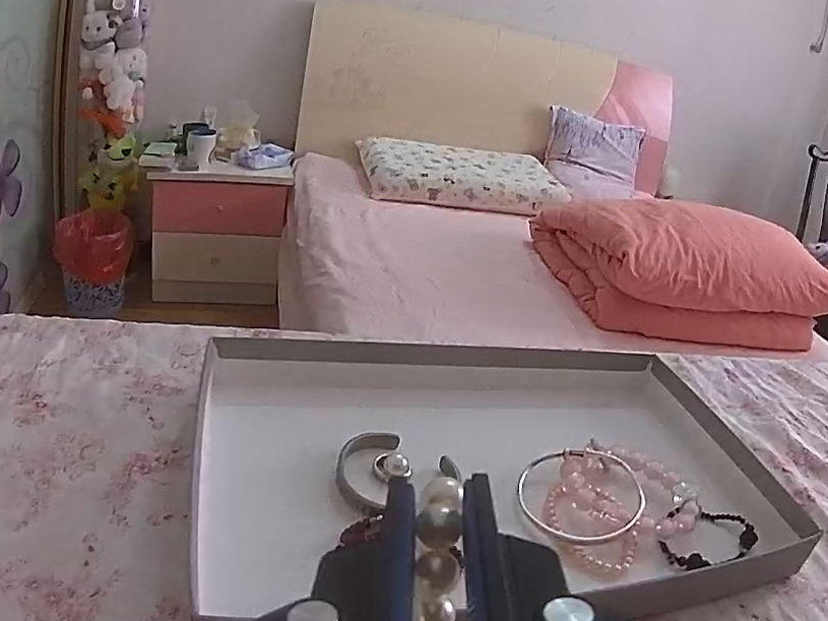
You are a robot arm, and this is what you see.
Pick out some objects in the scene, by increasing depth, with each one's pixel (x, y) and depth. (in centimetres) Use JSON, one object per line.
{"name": "silver bangle", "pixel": [390, 464], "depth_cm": 33.1}
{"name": "red trash can", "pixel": [92, 249], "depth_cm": 167.3}
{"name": "floral pillow", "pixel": [395, 170], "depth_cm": 181.9}
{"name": "pink nightstand", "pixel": [217, 229], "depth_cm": 187.1}
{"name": "floral pillow", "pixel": [595, 159], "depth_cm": 223.6}

